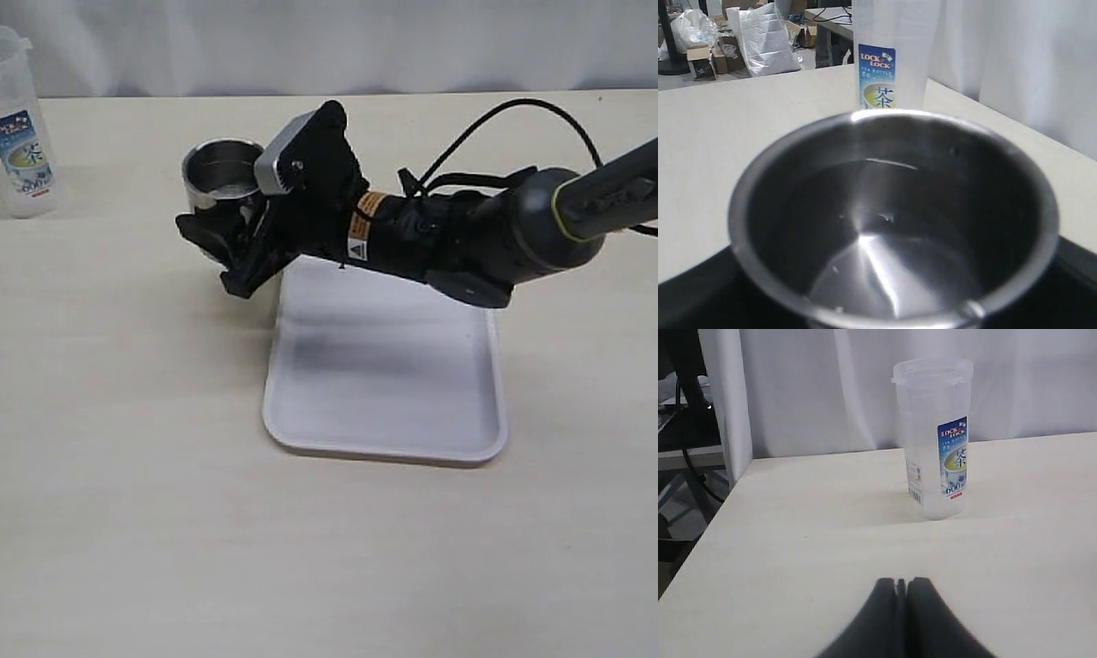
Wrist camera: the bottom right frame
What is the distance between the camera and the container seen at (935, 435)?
Around 43.6 cm.
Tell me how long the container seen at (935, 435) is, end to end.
Around 17.8 cm.
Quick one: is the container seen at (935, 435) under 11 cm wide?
Yes.
